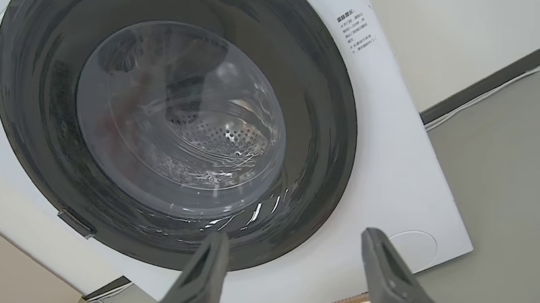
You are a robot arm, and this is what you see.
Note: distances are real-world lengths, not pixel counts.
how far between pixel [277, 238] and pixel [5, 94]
Roughly 43.9 centimetres
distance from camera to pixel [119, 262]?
Roughly 63.0 centimetres
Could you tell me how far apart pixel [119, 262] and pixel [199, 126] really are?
Roughly 31.9 centimetres
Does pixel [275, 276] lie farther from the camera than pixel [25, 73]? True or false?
True
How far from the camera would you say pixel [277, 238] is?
Roughly 54.9 centimetres
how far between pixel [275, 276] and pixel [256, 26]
Roughly 44.5 centimetres
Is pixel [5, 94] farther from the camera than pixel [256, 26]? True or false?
True
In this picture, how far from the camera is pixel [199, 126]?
Roughly 53.3 centimetres
